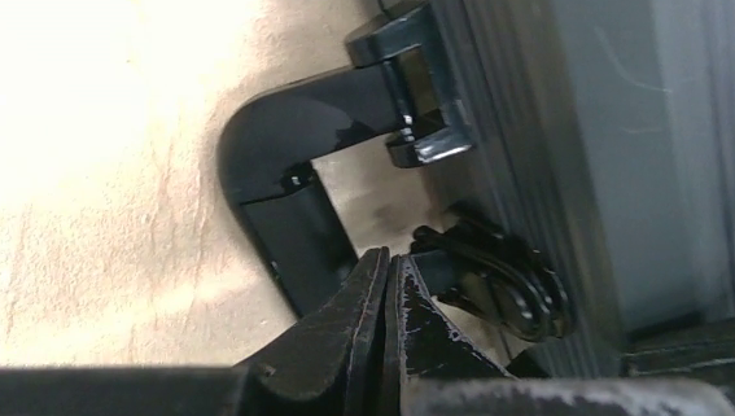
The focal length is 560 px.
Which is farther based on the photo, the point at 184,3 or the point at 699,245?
the point at 184,3

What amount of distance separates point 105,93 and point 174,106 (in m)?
0.017

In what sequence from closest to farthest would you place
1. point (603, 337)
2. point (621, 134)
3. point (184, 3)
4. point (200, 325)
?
point (621, 134), point (603, 337), point (184, 3), point (200, 325)

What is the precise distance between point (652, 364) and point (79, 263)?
0.143m

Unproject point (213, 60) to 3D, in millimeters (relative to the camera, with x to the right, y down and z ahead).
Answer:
(-42, -40, 154)

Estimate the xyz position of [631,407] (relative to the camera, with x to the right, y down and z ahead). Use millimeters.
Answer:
(15, 12, 32)

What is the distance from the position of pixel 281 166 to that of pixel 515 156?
6.1 cm

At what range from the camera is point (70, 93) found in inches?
5.66

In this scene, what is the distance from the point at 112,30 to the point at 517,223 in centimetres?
11.1

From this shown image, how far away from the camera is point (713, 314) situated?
4.51 inches

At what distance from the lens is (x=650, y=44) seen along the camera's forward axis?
0.088m

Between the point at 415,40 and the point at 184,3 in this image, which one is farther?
the point at 184,3

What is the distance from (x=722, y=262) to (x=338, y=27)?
0.118 meters

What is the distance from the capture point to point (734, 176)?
108mm

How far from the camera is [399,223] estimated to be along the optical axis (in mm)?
191

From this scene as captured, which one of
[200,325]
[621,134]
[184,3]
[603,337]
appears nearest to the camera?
[621,134]

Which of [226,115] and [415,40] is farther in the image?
[226,115]

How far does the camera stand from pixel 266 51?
15.8cm

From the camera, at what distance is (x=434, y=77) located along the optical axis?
0.405ft

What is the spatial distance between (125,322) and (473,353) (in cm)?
12.0

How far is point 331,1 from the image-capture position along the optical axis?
16.0 centimetres

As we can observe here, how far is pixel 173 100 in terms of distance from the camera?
0.503 ft

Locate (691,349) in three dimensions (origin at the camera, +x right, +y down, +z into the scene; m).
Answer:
(0.061, 0.027, 0.102)
